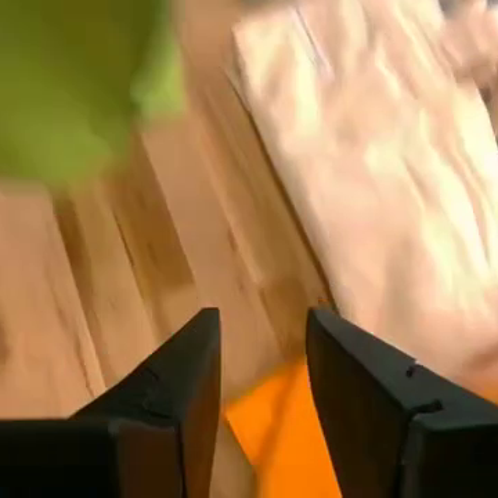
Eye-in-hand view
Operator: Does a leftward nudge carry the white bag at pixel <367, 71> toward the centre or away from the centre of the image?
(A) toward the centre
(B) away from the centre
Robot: A
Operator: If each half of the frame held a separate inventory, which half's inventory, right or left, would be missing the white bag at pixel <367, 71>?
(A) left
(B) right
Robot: A
